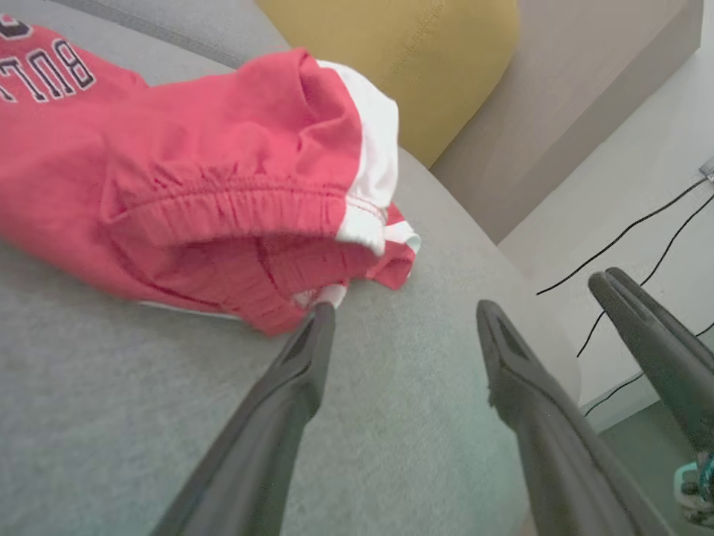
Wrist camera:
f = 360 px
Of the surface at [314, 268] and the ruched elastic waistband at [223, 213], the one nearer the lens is the ruched elastic waistband at [223, 213].
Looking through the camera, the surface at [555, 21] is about 700 mm away.
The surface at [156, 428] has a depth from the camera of 124 mm.
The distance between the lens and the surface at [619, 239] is 778 mm.
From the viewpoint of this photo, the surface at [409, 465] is 181 mm away.
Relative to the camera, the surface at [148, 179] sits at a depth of 115 mm.
